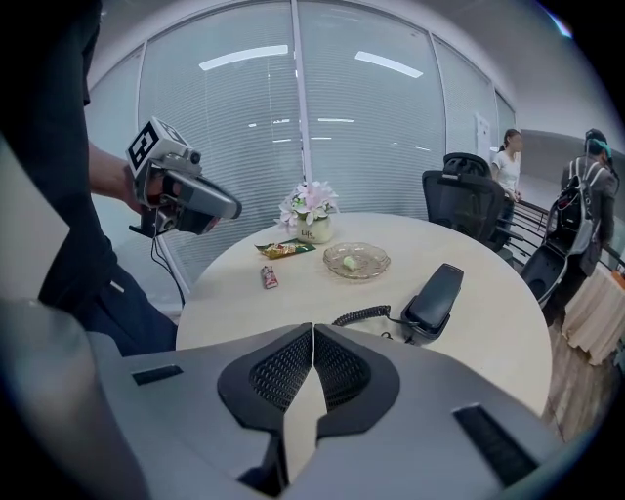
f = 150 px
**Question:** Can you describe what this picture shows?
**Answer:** A gripper faces a round, pale table holding flowers, a glass dish, small wrapped items and a black object with a coiled cord, while people stand nearby in an office.

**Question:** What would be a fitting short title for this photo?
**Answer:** Gripper's view of an office table

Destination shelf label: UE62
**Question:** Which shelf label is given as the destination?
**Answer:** The destination shelf label is UE62.

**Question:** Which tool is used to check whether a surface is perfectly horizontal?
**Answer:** A spirit level

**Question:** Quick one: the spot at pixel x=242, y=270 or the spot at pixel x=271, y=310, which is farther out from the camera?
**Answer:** the spot at pixel x=242, y=270

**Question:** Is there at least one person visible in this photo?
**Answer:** Yes, there is.

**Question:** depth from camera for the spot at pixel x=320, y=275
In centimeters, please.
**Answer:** 33.4 cm

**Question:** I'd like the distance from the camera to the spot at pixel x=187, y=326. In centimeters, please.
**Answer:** 21.0 cm

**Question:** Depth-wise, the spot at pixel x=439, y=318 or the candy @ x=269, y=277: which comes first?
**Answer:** the spot at pixel x=439, y=318

